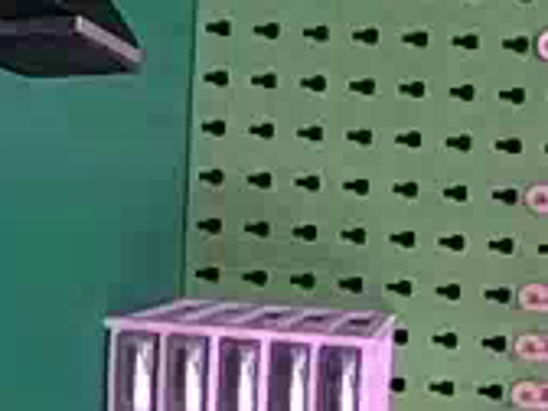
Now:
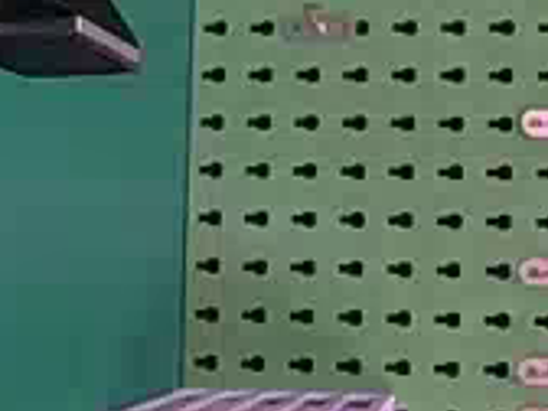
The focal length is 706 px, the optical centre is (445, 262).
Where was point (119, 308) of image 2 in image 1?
[121, 213]
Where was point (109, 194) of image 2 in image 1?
[112, 94]
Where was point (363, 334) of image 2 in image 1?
[365, 252]
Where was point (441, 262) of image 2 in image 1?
[449, 184]
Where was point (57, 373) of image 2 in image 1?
[60, 274]
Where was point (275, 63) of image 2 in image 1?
out of view
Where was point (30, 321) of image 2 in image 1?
[34, 219]
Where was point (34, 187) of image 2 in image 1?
[37, 81]
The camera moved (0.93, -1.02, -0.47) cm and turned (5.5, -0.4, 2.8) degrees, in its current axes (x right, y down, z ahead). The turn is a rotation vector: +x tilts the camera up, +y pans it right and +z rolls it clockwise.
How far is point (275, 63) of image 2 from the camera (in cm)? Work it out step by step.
Match in image 1: out of view, so can't triangulate
Depth ≈ 72.3 cm
